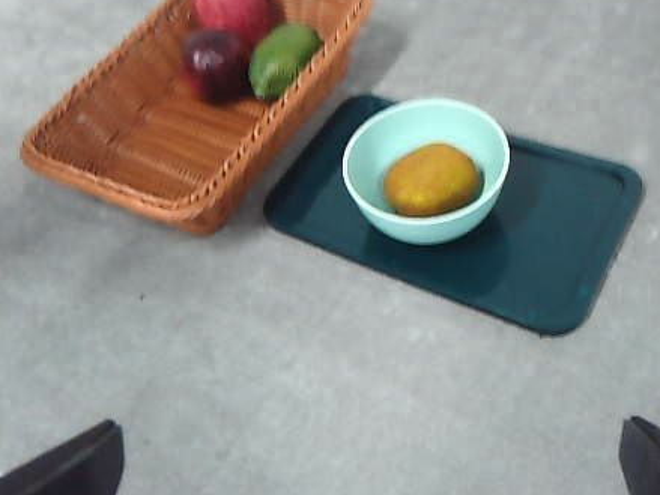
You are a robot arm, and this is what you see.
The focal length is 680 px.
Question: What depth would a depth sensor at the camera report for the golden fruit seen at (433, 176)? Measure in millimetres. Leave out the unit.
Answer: 488

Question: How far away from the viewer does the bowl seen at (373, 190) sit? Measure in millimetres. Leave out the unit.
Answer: 513

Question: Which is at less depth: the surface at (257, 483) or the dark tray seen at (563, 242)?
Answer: surface at (257, 483)

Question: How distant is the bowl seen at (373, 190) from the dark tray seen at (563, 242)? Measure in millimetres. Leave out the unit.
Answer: 145

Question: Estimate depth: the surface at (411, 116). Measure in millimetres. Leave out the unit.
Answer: 521

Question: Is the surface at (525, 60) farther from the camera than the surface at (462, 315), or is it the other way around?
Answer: surface at (525, 60)

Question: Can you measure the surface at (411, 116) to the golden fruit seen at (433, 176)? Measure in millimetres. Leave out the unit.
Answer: 61

